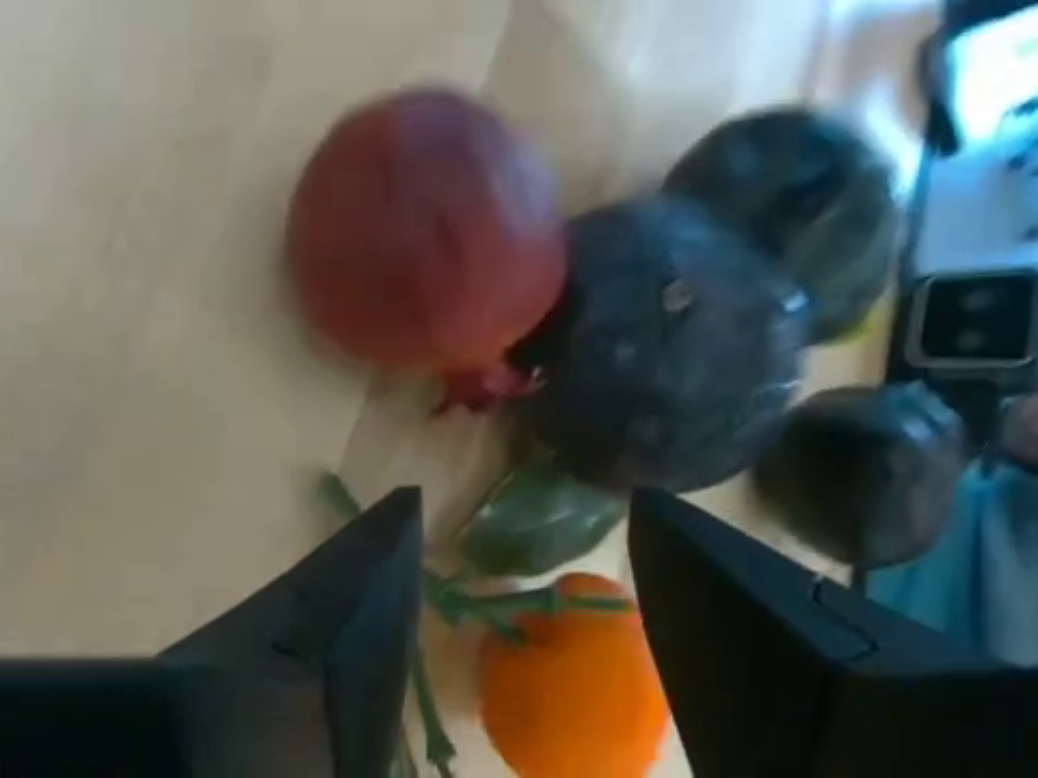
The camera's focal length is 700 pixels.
### If the photo were rotated 180 degrees, would the dark purple fruit at pixel (664, 349) be to the right or left of the red fruit at pixel (422, 223)?
A: left
B: right
A

### If I crop a thin strip at a time from the left side, which of the dark purple fruit at pixel (664, 349) or the red fruit at pixel (422, 223) stays in the picture longer?
A: the dark purple fruit
B: the red fruit
A

### If the robot must leave behind whichever item appears nearer the bottom of the photo, which of the red fruit at pixel (422, 223) or the dark purple fruit at pixel (664, 349) does it take?
A: the red fruit
B: the dark purple fruit
A

